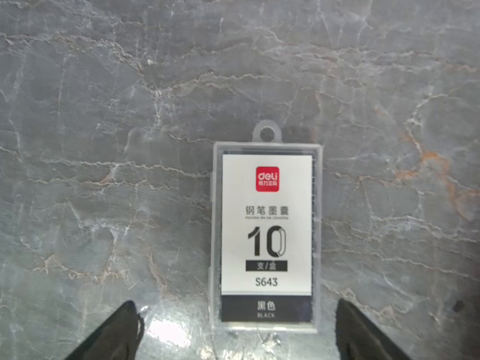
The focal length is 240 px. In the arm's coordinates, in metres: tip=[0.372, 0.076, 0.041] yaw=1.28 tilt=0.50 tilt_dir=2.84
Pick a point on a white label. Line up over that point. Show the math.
White label: pixel (265, 234)
Spot straight below the gripper: (235, 283)
Error right in the picture ≈ 0.015 m
Error up in the picture ≈ 0.023 m
Picture right, in the arm's axes = (cos(yaw), sin(yaw)) = (cos(1.28), sin(1.28)) = (0.287, 0.958)
Picture up, in the arm's axes = (-sin(yaw), cos(yaw)) = (-0.958, 0.287)
Move = error right * picture right + error up * picture up = 0.015 * (0.287, 0.958) + 0.023 * (-0.958, 0.287) = (-0.018, 0.021) m
New position = tip + move = (0.372, 0.076) + (-0.018, 0.021) = (0.354, 0.097) m
Length of the move = sqrt((-0.018)^2 + 0.021^2) = 0.028 m
Lined up to begin with (within 0.02 m)? 0.028 >= 0.02, so no
